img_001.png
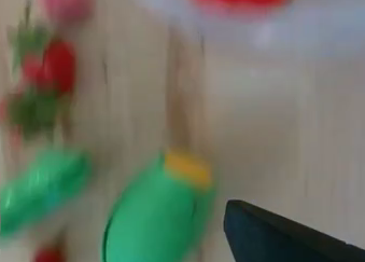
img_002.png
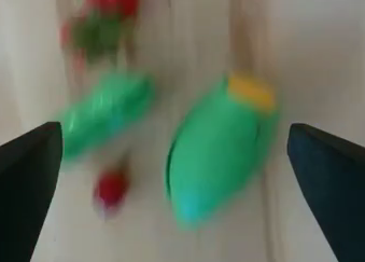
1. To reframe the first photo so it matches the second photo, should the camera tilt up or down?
down
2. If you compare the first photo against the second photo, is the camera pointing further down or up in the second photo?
down
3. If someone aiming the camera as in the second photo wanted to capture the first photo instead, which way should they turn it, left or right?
right
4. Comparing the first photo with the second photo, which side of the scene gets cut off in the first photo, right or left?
left
